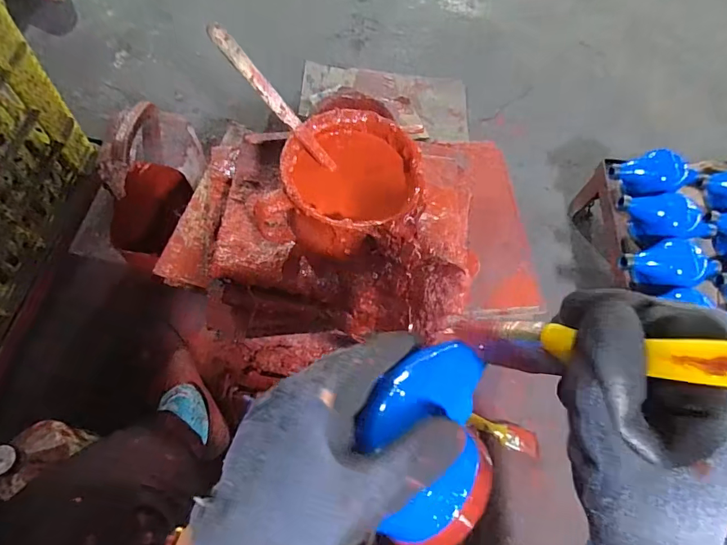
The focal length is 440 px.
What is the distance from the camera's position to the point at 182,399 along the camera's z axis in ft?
2.144

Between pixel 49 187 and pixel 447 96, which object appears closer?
pixel 49 187

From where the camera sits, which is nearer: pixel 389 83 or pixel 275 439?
pixel 275 439

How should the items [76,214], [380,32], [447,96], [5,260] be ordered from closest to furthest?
[5,260]
[76,214]
[447,96]
[380,32]

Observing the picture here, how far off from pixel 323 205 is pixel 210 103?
915mm

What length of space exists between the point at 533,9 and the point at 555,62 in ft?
0.611

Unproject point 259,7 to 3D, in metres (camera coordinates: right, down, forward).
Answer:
(-0.295, -0.753, 1.265)

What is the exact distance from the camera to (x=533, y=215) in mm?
1013

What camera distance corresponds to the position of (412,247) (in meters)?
0.456

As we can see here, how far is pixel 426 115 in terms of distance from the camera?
112.3cm

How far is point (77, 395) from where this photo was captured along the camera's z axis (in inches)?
33.15

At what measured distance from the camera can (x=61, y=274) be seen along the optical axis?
32.42 inches

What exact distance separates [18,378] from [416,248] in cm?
72.0

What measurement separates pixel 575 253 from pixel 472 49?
71.2 centimetres

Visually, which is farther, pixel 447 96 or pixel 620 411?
pixel 447 96

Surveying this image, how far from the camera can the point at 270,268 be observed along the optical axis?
487mm

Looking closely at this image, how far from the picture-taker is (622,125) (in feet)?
4.190

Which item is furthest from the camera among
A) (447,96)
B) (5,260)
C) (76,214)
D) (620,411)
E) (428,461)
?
(447,96)

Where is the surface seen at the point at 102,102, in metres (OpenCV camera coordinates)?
(-0.648, -0.421, 1.103)

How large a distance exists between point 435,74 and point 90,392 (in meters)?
1.163

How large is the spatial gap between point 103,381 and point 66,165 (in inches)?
16.58

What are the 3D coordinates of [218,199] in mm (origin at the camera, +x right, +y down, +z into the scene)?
(-189, -96, 579)

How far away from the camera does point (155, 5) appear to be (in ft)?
4.947
